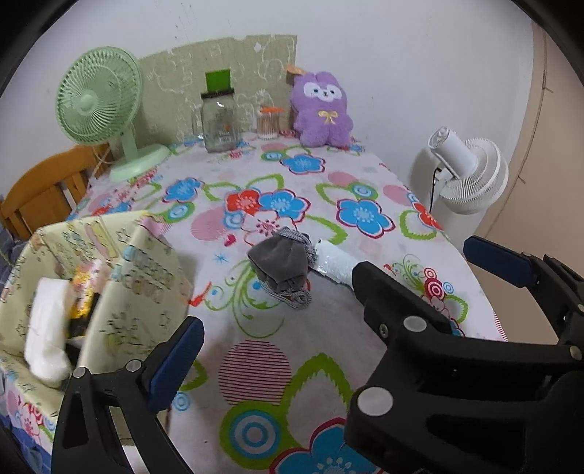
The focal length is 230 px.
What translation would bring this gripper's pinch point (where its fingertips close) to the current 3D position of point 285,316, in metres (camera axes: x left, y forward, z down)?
(0.007, 0.060, 0.019)

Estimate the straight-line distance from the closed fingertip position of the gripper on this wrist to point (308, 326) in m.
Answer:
0.06

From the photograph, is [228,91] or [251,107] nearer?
[228,91]

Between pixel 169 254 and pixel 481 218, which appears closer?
pixel 169 254

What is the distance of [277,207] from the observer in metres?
0.30

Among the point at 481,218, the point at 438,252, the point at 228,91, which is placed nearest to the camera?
the point at 438,252

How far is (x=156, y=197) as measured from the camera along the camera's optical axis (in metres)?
0.32

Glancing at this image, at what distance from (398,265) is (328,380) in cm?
14.7

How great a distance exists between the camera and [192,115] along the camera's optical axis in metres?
0.47

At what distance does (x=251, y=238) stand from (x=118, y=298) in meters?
0.17

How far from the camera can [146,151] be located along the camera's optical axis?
16.95 inches

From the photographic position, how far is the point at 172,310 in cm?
15.4

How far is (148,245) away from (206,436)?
0.14 metres

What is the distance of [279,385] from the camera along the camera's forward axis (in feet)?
0.49

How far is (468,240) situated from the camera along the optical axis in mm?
119

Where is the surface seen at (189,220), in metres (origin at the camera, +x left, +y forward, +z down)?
(0.140, 0.276, -0.047)

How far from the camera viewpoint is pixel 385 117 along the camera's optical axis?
0.55m

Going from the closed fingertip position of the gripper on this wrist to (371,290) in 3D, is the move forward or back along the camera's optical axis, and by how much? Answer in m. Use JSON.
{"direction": "back", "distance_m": 0.044}

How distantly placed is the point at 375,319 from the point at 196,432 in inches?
6.14

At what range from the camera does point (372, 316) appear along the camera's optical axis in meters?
0.07

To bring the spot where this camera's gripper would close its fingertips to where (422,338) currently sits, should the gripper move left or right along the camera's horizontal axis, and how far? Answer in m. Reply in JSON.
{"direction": "right", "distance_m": 0.034}

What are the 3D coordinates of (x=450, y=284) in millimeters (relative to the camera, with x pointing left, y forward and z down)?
(-182, 214, 35)

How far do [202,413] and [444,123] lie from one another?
944 mm

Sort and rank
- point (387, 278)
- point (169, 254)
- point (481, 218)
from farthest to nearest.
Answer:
point (481, 218) > point (169, 254) > point (387, 278)

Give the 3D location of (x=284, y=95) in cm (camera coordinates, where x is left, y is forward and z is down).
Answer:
(2.6, 47.9, -41.6)

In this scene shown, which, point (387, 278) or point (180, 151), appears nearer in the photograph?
point (387, 278)

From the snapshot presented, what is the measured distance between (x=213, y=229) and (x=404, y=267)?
231 millimetres
